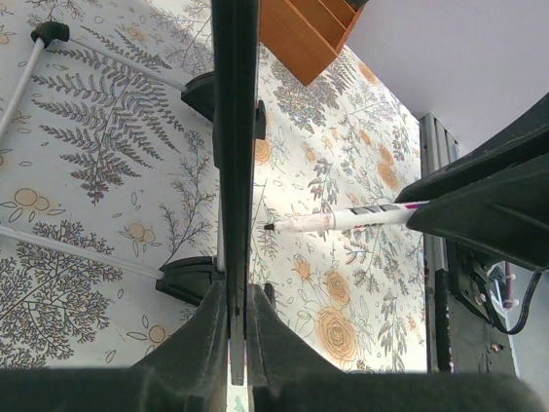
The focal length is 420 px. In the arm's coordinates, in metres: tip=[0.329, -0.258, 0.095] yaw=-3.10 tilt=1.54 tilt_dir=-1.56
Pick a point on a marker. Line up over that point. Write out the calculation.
Marker: pixel (393, 213)
Spot straight below the gripper: (138, 363)
Error right in the picture ~ 0.073 m
Error up in the picture ~ 0.057 m
Picture right, in the arm's axes = (cos(yaw), sin(yaw)) = (cos(-3.10), sin(-3.10)) = (-0.999, -0.042)
Picture up, in the arm's axes = (-sin(yaw), cos(yaw)) = (0.042, -0.999)
Move = error right * picture right + error up * picture up = 0.073 * (-0.999, -0.042) + 0.057 * (0.042, -0.999) = (-0.071, -0.060) m
Target = tip + move = (0.329, -0.258) + (-0.071, -0.060) = (0.258, -0.318) m
Distance to move = sqrt((-0.071)**2 + (-0.060)**2) = 0.093 m
Lined up already (within 0.02 m)? 0.093 >= 0.02, so no
